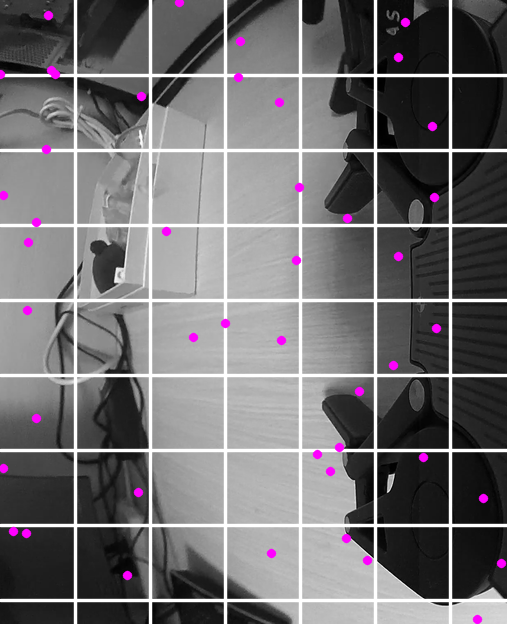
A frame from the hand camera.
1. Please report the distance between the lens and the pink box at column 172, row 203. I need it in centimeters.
Approx. 25.7 centimetres.
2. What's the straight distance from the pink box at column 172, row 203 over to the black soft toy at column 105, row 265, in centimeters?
Approx. 9.7 centimetres.
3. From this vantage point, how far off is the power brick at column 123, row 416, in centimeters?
Approx. 32.6 centimetres.
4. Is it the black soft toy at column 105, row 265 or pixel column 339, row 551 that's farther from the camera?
The black soft toy at column 105, row 265.
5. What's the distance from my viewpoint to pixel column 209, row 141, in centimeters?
Approx. 28.2 centimetres.
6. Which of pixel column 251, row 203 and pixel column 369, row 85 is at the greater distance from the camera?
Pixel column 251, row 203.
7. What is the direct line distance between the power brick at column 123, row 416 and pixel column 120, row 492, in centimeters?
Approx. 14.4 centimetres.
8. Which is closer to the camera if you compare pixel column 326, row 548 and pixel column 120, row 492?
Pixel column 326, row 548.
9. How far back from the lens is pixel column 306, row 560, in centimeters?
Approx. 15.4 centimetres.
